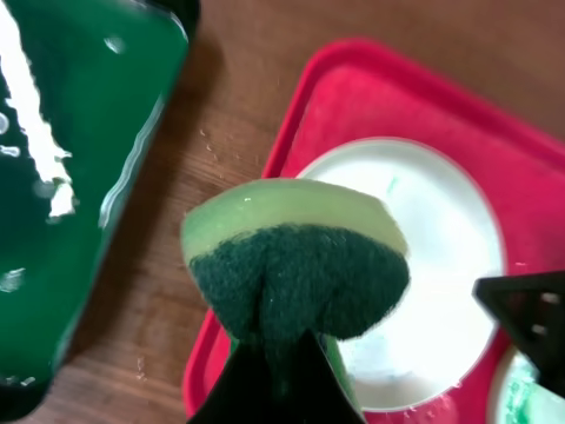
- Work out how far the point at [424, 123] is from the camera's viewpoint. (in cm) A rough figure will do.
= 30
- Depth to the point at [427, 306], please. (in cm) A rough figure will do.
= 29
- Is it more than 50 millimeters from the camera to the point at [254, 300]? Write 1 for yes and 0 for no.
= 1
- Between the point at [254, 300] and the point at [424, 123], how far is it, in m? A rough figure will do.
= 0.26
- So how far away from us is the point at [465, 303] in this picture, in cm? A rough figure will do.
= 29
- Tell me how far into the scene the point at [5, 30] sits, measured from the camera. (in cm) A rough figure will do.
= 24
